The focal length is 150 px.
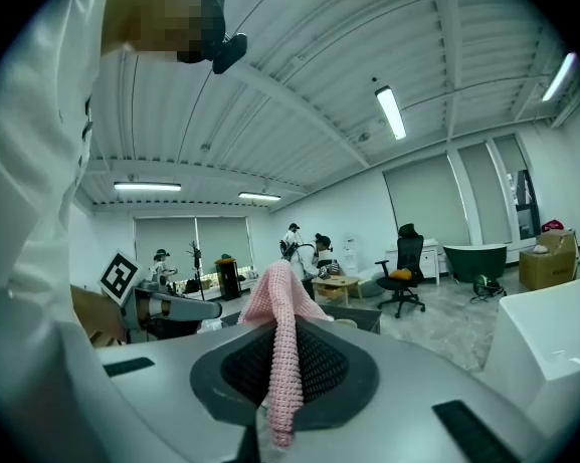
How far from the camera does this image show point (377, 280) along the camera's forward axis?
6.465 ft

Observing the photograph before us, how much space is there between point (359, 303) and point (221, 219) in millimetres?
4328

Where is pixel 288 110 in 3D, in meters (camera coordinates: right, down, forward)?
(-0.011, -1.594, 1.726)

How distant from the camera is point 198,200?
3897 millimetres

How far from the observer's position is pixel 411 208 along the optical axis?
2.794m

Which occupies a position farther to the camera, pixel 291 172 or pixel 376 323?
pixel 291 172

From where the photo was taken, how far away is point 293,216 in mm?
4983

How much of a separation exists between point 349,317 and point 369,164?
11.605ft

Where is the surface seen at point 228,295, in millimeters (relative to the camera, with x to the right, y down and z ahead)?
(-1673, 1740, 3747)

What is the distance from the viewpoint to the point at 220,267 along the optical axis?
3.791m

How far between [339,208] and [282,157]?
2.001m

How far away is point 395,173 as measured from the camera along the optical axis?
118.99 inches

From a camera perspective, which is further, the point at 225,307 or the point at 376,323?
the point at 225,307

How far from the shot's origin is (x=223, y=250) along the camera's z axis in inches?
173.05

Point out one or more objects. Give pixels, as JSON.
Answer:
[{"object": "pink knitted cloth", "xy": [281, 324]}]

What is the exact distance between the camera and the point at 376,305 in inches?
80.46

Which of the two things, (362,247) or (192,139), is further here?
(362,247)

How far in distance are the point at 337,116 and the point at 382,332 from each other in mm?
2920
